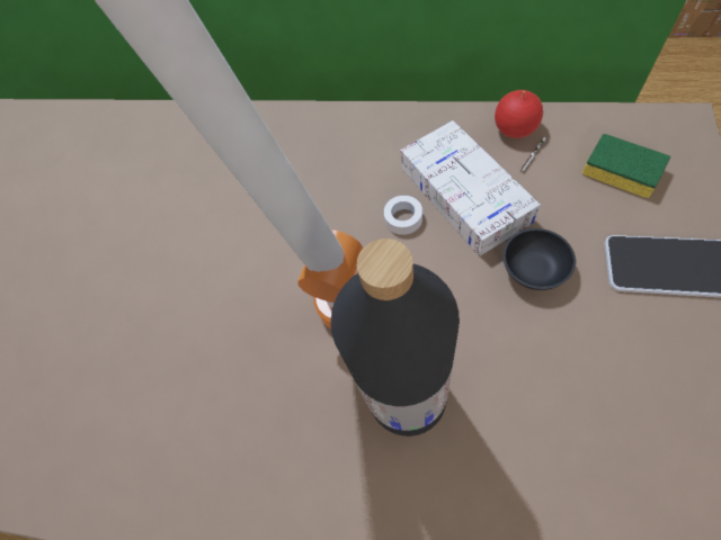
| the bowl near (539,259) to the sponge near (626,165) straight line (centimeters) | 17.0 |
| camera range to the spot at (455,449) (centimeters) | 48.9 |
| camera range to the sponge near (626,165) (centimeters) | 59.4 |
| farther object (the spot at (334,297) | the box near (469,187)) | box near (469,187) |
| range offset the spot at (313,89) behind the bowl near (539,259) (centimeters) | 49.0 |
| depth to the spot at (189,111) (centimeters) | 29.4 |
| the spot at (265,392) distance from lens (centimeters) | 54.4 |
